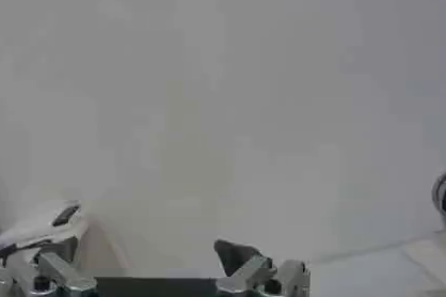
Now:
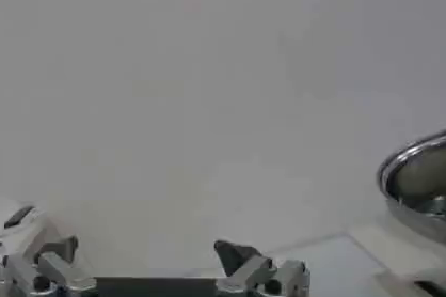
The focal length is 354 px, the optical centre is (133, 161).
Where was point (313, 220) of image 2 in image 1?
[357, 231]
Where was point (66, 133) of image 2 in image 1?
[113, 137]
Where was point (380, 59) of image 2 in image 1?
[436, 69]
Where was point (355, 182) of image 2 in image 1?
[404, 194]
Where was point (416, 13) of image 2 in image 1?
out of view
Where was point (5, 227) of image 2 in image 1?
[54, 225]
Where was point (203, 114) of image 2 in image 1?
[247, 122]
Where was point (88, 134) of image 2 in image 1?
[133, 139]
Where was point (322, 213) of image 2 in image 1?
[368, 224]
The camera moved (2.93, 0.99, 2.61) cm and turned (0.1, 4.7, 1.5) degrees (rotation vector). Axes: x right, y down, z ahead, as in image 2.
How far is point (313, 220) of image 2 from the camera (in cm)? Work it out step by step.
Same point in image 1: (357, 231)
Lens distortion: small
Without the rotation = (357, 231) rotated by (-0.1, -4.7, -1.5) degrees = (320, 223)
Disparity in x = 320 - 313 = 7 px, too small to triangulate
Depth by eye ≈ 65.4 cm
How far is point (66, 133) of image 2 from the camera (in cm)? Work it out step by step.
Same point in image 1: (113, 137)
Lens distortion: small
Without the rotation = (113, 137) rotated by (-0.1, -4.7, -1.5) degrees = (83, 138)
Disparity in x = 83 - 66 = 17 px
Pixels from centre = 83 - 133 = -50 px
Depth = (focal length · move right - pixels from centre · move ahead) / disparity = (354 · 2.93 - (-50) · 2.61) / 17 = (1037.22 - (-130.5)) / 17 = 1167.72 / 17 = 68.7 cm
